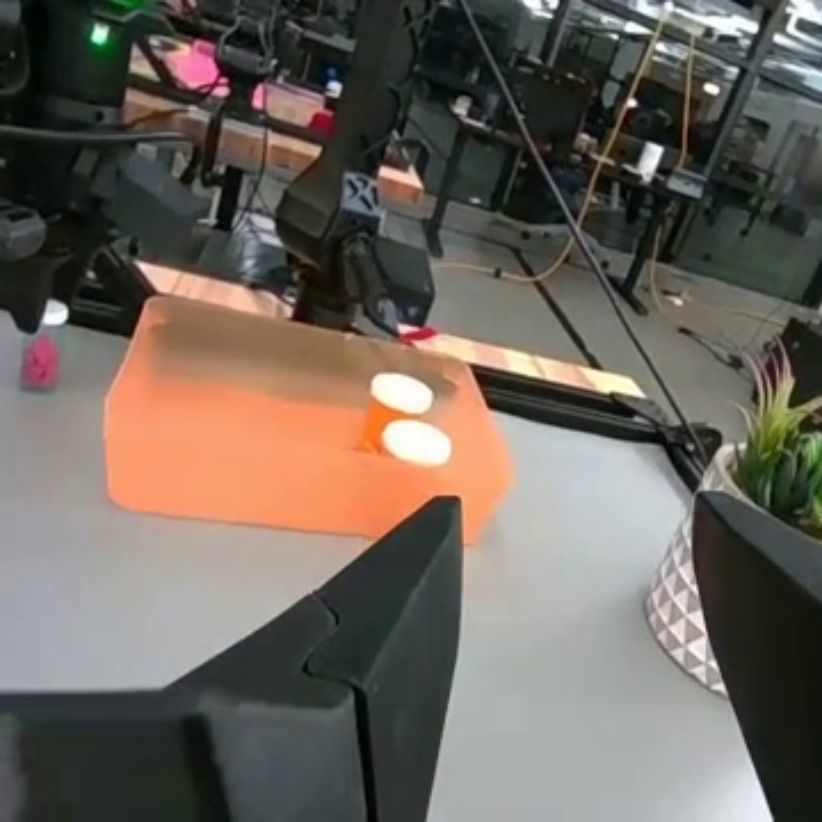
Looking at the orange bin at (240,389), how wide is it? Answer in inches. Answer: 10 in
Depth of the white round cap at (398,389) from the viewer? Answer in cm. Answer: 55 cm
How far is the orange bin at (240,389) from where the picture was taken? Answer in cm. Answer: 59 cm
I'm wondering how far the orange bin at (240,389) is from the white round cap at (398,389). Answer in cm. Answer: 14 cm
